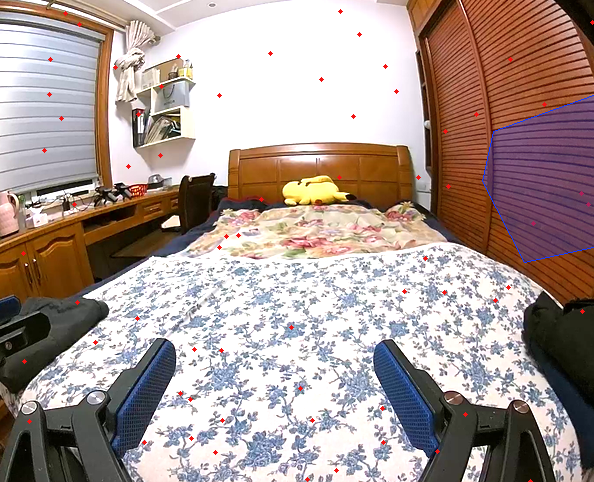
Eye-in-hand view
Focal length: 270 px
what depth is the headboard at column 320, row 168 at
~6.6 feet.

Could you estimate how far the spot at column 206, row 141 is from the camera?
~7.2 feet.

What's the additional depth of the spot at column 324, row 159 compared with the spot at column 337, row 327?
~5.0 feet.

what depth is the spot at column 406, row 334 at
~1.4 feet.

